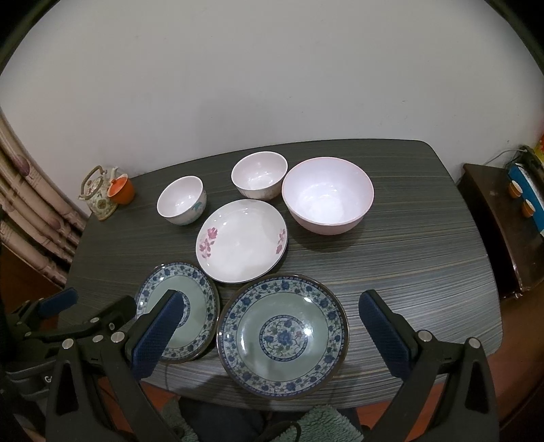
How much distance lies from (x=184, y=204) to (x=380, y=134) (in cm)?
53.7

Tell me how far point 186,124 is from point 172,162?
0.15 meters

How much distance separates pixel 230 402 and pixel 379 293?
29.2 cm

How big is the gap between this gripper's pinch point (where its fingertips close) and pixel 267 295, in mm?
199

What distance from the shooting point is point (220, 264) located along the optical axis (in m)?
0.36

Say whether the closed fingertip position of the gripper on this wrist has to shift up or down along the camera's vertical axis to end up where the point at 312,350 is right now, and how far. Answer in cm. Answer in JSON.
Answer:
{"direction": "down", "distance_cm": 13.6}

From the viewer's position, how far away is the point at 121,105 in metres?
0.38

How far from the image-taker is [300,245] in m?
0.36

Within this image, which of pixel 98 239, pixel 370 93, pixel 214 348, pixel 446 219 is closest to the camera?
pixel 214 348

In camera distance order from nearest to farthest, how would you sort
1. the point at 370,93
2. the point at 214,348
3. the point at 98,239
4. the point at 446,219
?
the point at 214,348 < the point at 446,219 < the point at 370,93 < the point at 98,239

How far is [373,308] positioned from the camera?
8.9cm

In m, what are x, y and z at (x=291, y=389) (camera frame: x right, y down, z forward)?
(0.027, 0.224, 0.236)

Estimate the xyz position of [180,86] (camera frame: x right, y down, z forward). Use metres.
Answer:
(-0.219, -0.346, 0.372)

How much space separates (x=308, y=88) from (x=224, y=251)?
0.40 metres

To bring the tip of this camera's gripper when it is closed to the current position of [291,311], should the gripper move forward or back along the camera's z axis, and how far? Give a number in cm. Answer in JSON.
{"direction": "forward", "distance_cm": 17.4}

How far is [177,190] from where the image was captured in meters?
0.44

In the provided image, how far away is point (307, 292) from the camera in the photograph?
1.009 feet

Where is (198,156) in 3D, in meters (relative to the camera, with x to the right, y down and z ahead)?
(-0.214, -0.218, 0.553)

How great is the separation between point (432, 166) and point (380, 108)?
0.659 ft

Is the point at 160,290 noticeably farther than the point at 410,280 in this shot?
Yes

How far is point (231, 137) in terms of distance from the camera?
0.50m

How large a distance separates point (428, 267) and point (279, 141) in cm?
45.7

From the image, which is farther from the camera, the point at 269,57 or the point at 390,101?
the point at 390,101

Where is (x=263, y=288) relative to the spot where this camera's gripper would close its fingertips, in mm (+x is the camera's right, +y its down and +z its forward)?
(-15, 51, 190)

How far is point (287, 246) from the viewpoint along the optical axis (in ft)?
1.20

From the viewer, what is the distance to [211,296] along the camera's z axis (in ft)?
1.08

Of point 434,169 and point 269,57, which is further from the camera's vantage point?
point 434,169
